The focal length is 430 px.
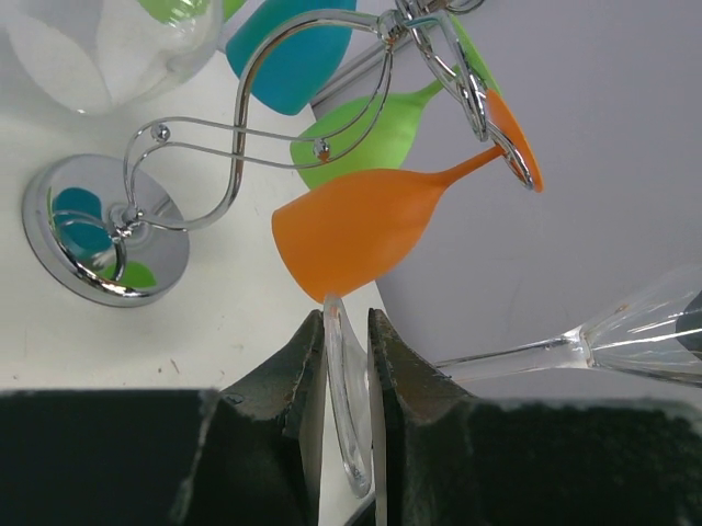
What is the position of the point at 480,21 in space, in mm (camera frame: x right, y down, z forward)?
(235, -448, 775)

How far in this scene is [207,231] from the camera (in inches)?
19.89

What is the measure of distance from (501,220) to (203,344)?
1.811 ft

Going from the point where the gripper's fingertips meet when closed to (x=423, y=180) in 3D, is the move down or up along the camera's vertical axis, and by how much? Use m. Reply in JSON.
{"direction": "up", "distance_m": 0.077}

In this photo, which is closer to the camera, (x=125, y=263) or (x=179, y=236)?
(x=125, y=263)

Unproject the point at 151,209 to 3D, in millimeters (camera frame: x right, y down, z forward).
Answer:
(-197, -57, 423)

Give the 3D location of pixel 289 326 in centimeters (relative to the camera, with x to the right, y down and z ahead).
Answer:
(-8.2, 7.7, 56.3)

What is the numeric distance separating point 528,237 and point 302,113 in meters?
0.492

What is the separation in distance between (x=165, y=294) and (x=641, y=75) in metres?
0.739

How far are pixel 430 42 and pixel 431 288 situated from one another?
2.008ft

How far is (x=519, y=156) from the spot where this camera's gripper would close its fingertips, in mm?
156

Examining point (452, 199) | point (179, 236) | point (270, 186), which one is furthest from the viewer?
point (452, 199)

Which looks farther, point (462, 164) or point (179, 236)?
point (179, 236)

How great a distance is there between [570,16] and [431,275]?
1.615 ft

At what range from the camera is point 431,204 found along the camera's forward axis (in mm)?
294

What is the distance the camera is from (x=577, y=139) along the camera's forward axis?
69.6cm

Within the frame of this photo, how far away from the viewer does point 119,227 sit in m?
0.384

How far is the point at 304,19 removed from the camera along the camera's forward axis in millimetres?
268

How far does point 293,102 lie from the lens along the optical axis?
371 mm

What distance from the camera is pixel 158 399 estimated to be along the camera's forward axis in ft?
0.113

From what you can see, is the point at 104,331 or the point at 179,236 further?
the point at 179,236

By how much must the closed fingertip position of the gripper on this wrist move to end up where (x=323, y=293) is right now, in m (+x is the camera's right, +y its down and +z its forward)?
(-0.020, 0.000, 0.152)

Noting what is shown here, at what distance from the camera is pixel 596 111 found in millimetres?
682

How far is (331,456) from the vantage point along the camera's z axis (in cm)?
53.6

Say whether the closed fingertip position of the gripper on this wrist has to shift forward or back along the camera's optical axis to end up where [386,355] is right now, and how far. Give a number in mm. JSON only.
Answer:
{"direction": "back", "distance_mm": 50}

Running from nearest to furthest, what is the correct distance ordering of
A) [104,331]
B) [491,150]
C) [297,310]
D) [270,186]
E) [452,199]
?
[491,150] → [104,331] → [297,310] → [270,186] → [452,199]

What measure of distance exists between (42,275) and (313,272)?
0.722 ft
